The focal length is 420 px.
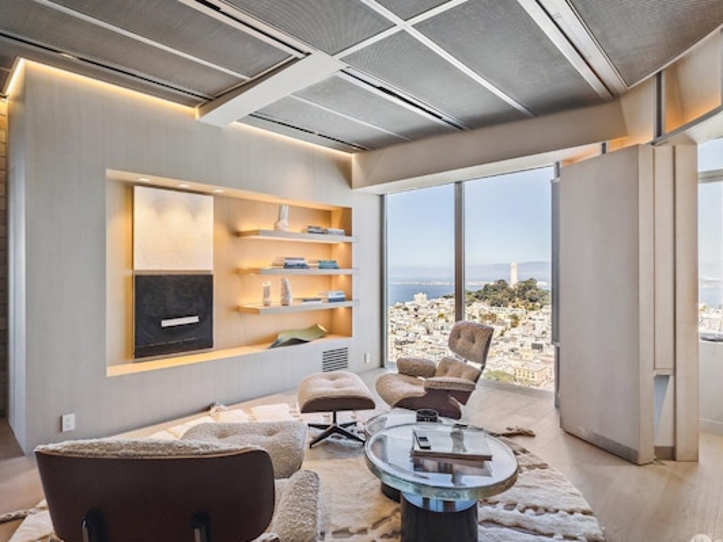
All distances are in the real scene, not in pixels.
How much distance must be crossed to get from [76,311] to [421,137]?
375cm

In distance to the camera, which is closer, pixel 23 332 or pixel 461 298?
pixel 23 332

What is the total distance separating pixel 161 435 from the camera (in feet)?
11.0

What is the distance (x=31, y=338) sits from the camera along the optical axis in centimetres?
297

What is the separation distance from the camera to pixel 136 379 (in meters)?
3.51

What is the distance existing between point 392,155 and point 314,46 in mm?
2449

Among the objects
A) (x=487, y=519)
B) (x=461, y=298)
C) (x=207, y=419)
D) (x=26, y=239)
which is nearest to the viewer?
(x=487, y=519)

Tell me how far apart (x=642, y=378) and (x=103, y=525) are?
3.30m

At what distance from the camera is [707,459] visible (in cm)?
309

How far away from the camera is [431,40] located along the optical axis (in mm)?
2670

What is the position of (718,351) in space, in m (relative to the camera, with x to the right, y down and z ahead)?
(2.93, 0.66, 3.58)

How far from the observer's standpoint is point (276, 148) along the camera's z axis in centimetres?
460

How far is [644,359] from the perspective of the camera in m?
3.06

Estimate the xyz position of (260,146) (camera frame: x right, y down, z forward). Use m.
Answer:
(-1.08, -1.33, 4.43)

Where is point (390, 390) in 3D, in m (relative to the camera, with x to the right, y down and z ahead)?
(0.23, 0.96, 3.39)

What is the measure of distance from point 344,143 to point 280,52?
219cm

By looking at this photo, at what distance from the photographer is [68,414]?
314 cm

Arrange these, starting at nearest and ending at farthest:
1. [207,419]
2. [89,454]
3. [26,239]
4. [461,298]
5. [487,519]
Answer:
1. [89,454]
2. [487,519]
3. [26,239]
4. [207,419]
5. [461,298]

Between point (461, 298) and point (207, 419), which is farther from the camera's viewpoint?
point (461, 298)

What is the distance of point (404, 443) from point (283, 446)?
0.66 meters

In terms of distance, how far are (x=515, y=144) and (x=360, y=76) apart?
1.79m

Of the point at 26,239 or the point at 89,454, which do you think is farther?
the point at 26,239

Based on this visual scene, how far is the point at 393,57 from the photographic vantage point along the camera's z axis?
2.90 metres
